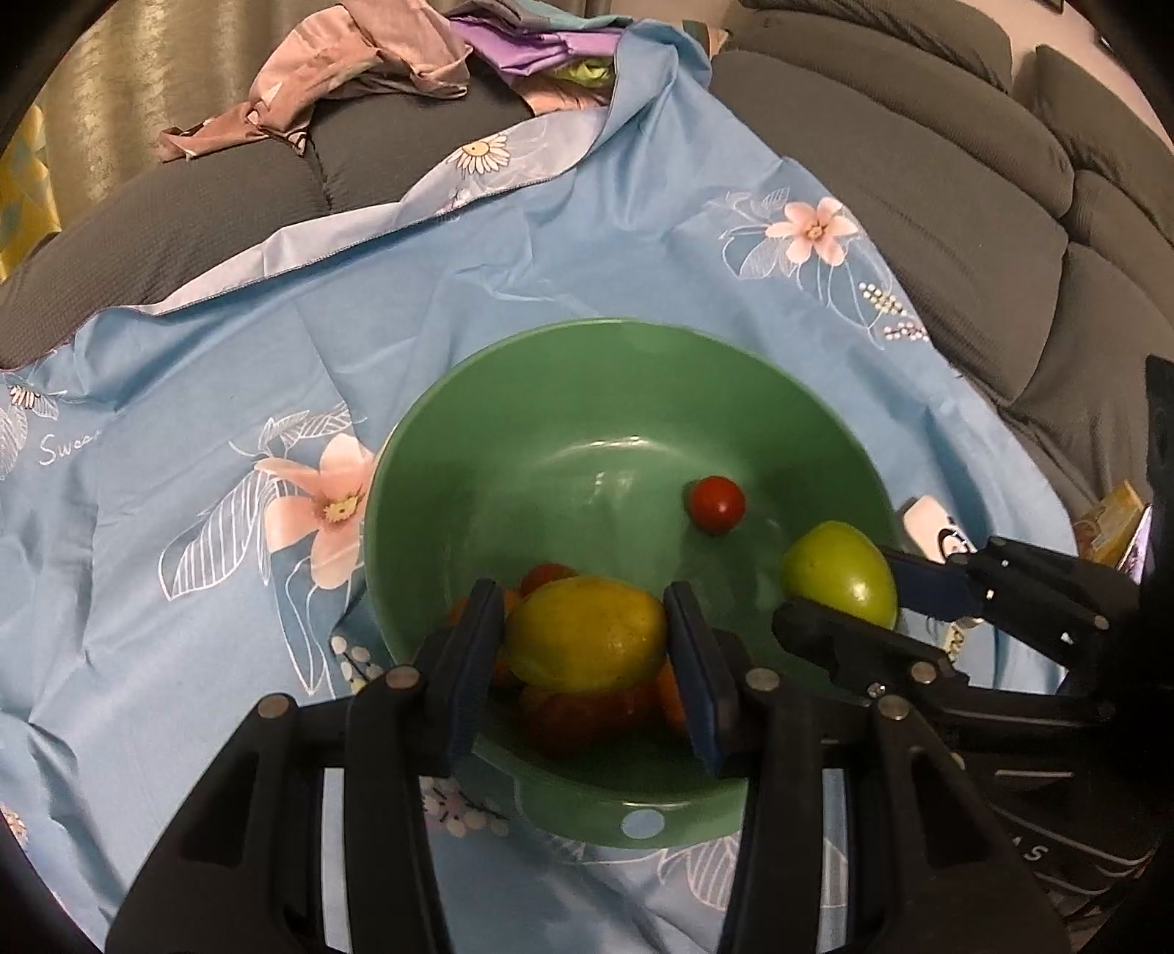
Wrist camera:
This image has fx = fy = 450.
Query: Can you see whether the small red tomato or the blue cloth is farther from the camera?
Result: blue cloth
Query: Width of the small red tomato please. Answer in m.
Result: 0.031
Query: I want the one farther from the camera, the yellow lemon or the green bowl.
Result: green bowl
